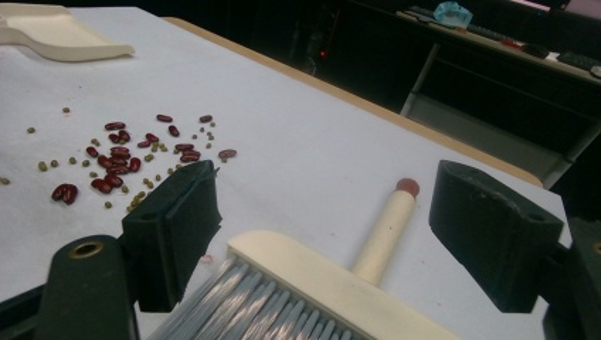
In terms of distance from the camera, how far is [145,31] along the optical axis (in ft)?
1.697

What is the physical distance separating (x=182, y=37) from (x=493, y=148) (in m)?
1.565

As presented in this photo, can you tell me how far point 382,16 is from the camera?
107.6cm

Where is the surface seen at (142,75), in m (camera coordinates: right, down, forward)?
(-0.198, -0.118, 0.385)

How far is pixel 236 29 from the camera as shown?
4.958ft

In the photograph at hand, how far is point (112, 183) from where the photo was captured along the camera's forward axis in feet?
0.747

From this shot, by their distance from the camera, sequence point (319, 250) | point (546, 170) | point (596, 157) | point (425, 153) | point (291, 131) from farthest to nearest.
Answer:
point (546, 170)
point (596, 157)
point (425, 153)
point (291, 131)
point (319, 250)

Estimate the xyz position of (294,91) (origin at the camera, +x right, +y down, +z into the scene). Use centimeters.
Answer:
(-0.9, -11.7, 45.9)

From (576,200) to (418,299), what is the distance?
1777 mm

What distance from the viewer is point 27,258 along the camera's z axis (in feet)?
0.562

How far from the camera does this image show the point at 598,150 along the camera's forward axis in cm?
134.1

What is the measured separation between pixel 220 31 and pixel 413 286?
5.001 feet

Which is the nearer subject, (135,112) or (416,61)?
(135,112)

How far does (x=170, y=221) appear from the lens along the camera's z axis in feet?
0.219

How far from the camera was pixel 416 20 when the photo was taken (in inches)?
41.97

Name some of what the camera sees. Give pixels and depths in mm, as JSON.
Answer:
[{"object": "dustpan", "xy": [57, 33], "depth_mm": 425}]

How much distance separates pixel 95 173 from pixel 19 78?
186mm

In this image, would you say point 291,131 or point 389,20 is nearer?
point 291,131
